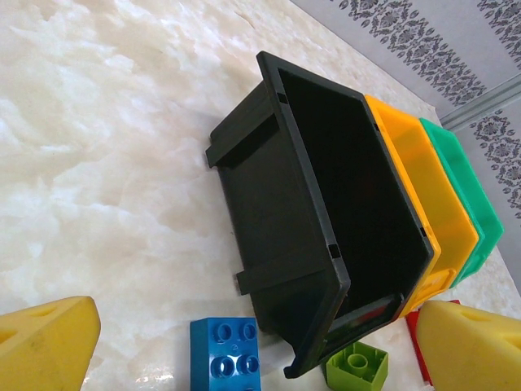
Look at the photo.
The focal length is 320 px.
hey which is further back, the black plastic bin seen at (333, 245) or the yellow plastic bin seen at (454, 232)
The yellow plastic bin
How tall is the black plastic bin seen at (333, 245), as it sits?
7.9 cm
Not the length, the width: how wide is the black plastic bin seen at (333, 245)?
13.1 cm
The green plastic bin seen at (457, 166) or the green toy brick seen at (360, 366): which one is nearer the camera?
The green toy brick
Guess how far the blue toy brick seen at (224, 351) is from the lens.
16.2 cm
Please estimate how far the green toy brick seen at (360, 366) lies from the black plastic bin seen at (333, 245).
11.6 cm
